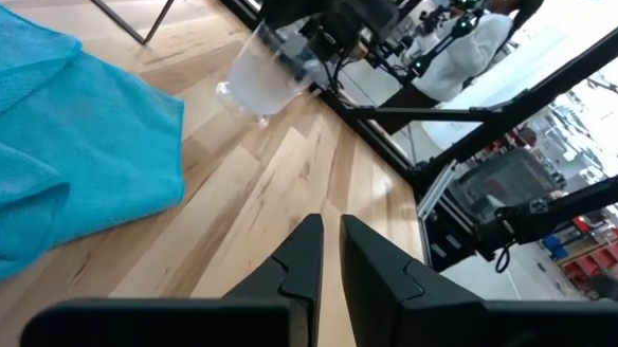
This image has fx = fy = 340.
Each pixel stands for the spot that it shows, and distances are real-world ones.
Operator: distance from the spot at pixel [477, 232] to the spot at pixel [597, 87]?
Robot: 408.8 cm
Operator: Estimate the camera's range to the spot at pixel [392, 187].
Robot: 68.6 cm
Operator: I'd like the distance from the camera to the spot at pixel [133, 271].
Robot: 22.3 cm
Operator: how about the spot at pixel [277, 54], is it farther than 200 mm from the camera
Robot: yes
